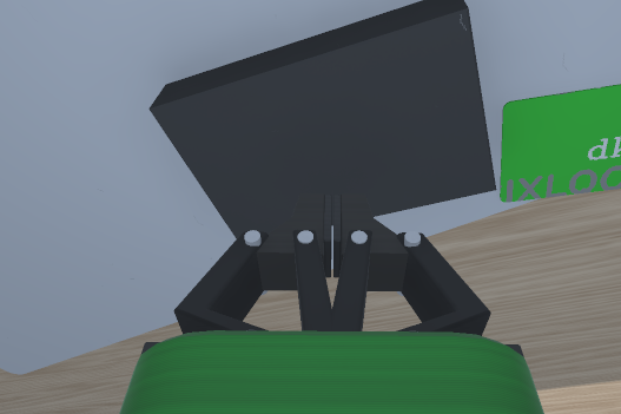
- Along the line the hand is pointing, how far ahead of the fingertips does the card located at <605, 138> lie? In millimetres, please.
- Roughly 47 mm
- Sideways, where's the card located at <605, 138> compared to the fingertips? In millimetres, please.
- Right by 113 mm
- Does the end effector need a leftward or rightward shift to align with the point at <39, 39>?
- Left
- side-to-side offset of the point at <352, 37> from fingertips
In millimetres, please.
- Right by 7 mm
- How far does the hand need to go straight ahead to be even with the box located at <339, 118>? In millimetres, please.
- Roughly 32 mm
